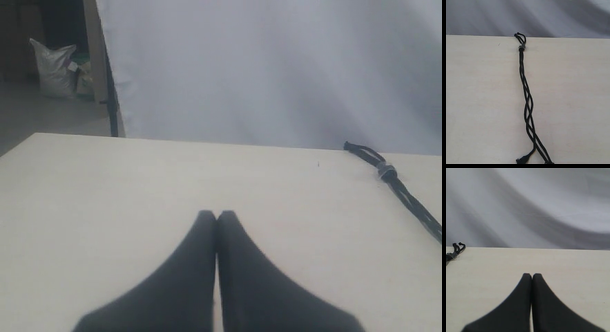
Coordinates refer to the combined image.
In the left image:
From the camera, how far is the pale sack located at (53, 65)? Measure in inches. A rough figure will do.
about 115 in

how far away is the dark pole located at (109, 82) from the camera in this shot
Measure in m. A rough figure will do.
about 0.78 m

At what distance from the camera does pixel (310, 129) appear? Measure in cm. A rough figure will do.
about 81 cm

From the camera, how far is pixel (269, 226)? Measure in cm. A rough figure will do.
about 48 cm

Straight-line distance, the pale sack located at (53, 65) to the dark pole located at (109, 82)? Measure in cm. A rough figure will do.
about 249 cm

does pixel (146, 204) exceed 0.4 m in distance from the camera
yes

